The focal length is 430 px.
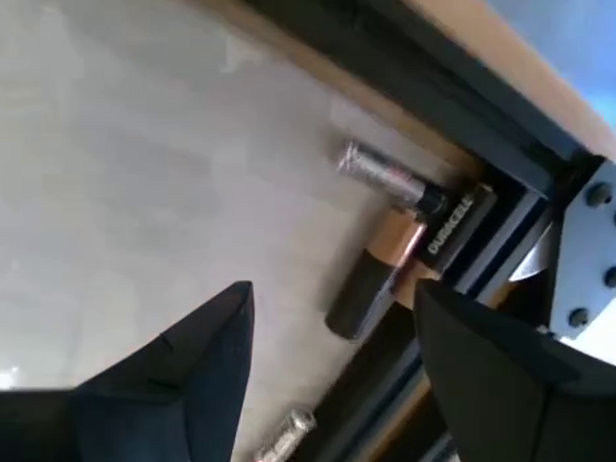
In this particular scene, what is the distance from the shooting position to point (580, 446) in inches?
2.09

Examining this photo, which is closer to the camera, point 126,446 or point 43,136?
point 126,446

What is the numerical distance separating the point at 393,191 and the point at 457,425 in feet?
0.249

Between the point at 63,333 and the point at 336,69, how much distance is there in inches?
4.48

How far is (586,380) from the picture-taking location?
0.195 feet

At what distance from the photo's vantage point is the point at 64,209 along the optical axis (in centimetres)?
11.4

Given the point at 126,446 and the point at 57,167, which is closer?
the point at 126,446

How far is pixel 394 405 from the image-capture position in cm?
17.5

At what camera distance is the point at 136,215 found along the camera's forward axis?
12.0 centimetres

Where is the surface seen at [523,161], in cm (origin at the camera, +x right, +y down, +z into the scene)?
(6.7, -2.2, 13.5)

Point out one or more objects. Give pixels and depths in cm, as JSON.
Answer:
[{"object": "black metal rail", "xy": [454, 92], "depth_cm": 11.8}]

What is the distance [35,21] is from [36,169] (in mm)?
35

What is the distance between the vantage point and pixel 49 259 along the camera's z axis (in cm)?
11.9

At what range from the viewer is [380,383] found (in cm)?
16.6

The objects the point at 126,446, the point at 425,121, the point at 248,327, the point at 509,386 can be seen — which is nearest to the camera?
the point at 126,446

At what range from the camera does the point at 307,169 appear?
0.426 feet

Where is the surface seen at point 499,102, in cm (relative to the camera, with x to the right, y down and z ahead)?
(5.4, -3.6, 12.2)

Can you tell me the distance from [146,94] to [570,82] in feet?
0.432
